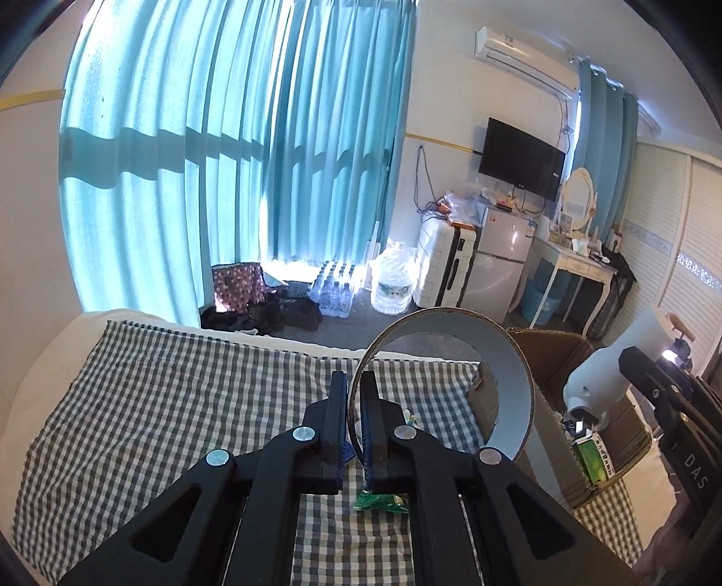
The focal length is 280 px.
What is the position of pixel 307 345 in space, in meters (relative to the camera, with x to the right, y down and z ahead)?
(-0.080, 0.068, 0.525)

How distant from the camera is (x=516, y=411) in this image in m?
0.107

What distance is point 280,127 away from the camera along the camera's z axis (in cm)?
160.4

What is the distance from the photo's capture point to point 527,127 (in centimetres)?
140.0

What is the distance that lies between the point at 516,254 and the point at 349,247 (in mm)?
1225

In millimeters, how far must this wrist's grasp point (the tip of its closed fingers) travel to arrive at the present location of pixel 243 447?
297

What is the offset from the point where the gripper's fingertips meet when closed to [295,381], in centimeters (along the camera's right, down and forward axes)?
(-8.8, 8.2, 30.9)

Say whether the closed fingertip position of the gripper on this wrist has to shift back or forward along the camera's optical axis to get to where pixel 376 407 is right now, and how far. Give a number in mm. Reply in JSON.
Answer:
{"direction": "back", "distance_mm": 38}

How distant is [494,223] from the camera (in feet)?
4.861

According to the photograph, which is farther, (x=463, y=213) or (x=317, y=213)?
(x=317, y=213)

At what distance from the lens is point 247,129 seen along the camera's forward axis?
4.389 feet

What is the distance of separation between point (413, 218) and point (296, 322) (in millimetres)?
1099

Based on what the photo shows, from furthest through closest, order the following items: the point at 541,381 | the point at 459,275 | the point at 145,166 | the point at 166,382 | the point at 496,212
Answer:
1. the point at 459,275
2. the point at 496,212
3. the point at 145,166
4. the point at 541,381
5. the point at 166,382

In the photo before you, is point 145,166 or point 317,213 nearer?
point 145,166

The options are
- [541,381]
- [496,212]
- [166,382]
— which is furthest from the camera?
[496,212]

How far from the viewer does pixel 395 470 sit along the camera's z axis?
67 mm

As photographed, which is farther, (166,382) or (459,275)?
(459,275)

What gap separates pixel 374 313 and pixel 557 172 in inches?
71.12

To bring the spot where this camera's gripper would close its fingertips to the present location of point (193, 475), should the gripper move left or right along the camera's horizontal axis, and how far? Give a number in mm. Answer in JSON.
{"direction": "left", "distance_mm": 39}

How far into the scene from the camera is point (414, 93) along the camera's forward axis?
56.16 inches

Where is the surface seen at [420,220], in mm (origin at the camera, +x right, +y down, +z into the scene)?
(504, -641, 1888)

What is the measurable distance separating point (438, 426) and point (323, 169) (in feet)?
6.112

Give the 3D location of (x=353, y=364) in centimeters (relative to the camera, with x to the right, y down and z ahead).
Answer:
(0.6, 9.5, 47.3)

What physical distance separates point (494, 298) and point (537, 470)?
1.698 metres

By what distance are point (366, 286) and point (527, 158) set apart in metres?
1.567

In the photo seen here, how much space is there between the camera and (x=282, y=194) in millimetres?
1890

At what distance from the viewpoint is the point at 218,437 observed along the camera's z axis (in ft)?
1.107
